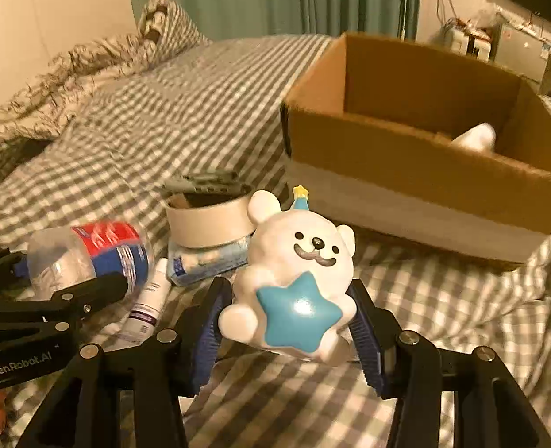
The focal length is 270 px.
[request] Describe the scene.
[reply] A black gripper is around a pale toy bear with a blue star, above checked black-and-white fabric. A roll of tape, a white tube and a few other small items lie behind it. An open cardboard box stands at the upper right, and another black gripper at the left is by a red, white and dark cylindrical item.
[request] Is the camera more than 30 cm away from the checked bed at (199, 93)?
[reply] yes
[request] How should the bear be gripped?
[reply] Gently, from both sides of its body.
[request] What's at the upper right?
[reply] An open cardboard box.
